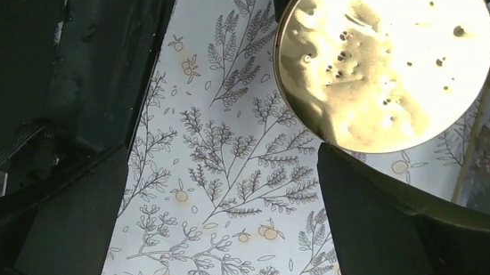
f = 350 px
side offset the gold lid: Right 0.062 m.
